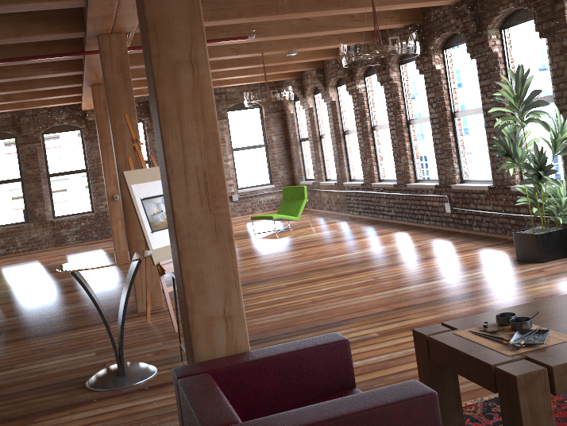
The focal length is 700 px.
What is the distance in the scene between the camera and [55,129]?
1637 centimetres

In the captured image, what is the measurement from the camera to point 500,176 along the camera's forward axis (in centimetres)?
912

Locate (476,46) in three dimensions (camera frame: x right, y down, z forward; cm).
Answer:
(252, -216, 901)

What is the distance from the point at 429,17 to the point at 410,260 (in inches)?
146

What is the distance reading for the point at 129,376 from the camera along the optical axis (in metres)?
5.33

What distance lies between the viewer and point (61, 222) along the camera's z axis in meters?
16.4

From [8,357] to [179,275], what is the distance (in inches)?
151

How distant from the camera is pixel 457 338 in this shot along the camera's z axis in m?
3.43

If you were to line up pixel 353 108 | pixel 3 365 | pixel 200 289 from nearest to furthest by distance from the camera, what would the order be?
pixel 200 289, pixel 3 365, pixel 353 108

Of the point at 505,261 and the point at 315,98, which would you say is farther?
the point at 315,98

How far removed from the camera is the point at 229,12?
7938mm

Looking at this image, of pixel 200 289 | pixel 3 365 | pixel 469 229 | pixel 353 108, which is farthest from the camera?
pixel 353 108

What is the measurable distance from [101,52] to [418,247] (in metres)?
4.81

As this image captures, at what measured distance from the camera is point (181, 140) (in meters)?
3.48

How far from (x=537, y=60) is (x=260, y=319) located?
4.56 meters

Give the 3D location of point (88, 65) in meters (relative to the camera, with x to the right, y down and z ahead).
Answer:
(-2.70, -2.04, 9.59)

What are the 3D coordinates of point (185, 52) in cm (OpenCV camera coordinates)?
(-49, -80, 346)

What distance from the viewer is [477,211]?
384 inches

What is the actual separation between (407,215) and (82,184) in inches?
328

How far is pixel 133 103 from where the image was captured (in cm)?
769

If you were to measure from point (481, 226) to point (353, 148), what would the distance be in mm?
4798

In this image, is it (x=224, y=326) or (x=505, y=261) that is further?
(x=505, y=261)
